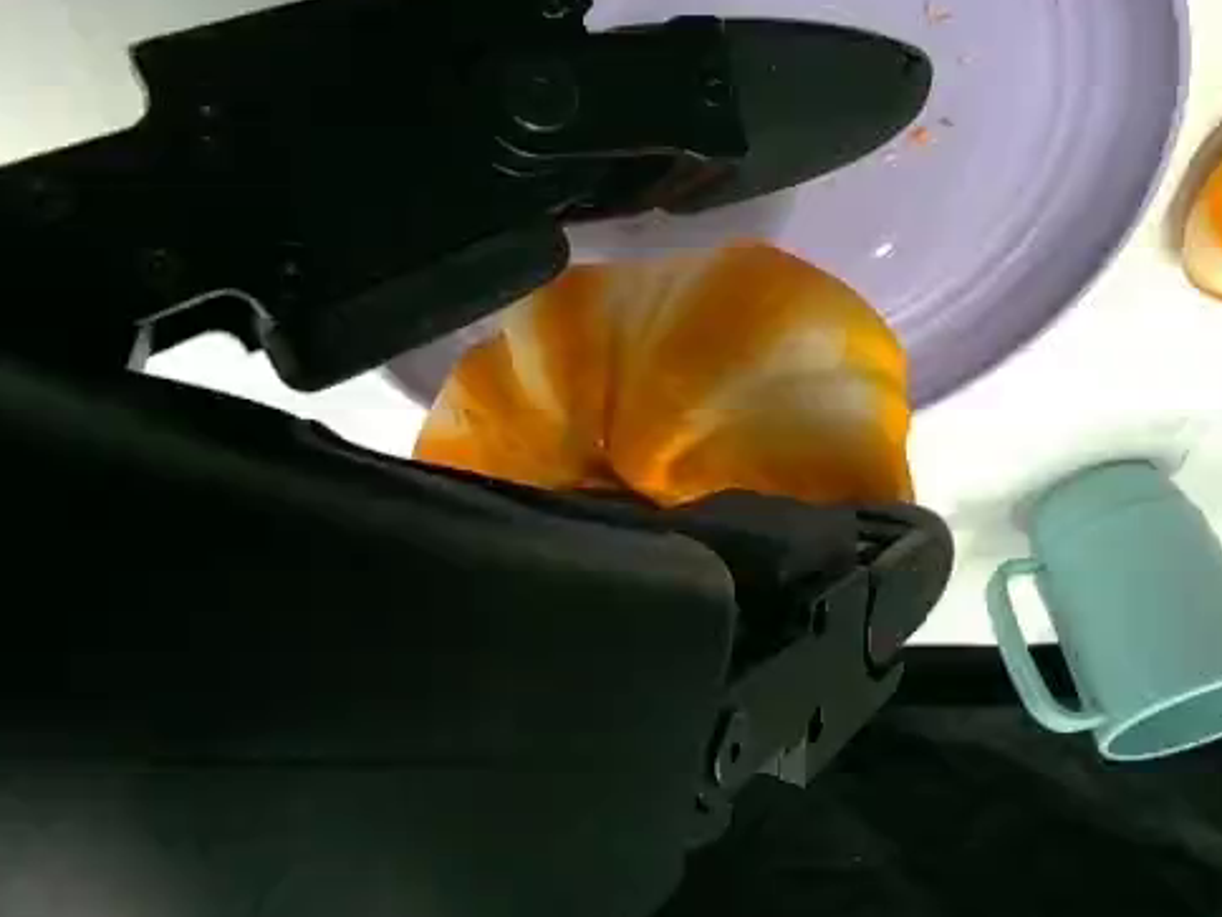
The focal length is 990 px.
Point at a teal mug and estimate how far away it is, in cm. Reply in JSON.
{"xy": [1177, 663], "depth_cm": 34.5}
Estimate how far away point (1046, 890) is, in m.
0.80
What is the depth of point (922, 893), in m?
0.78
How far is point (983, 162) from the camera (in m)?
0.25
